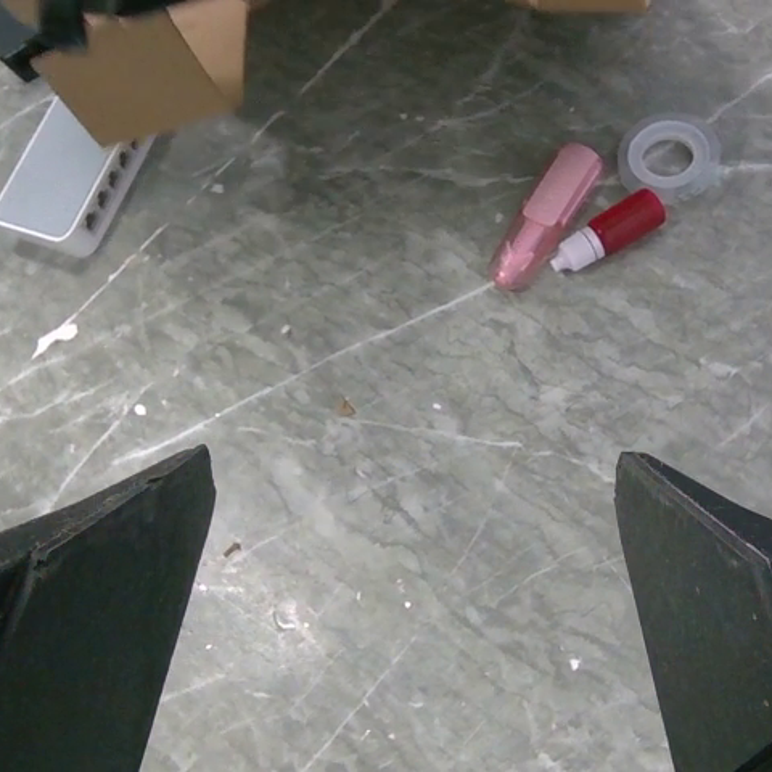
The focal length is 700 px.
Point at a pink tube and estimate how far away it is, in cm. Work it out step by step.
Position in the image: (557, 197)
Opposite edges: (501, 288), (588, 148)
Size in the image = sqrt((588 - 501)^2 + (288 - 148)^2) = 165 px
Actual size: about 8.7 cm
Depth = focal length * actual size / size in the image = 700 * 8.7 / 165 = 36.9 cm
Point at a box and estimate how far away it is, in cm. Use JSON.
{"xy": [155, 76], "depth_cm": 30.5}
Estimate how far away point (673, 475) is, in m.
0.126
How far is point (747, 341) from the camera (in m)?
0.325
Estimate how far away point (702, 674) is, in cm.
10.1
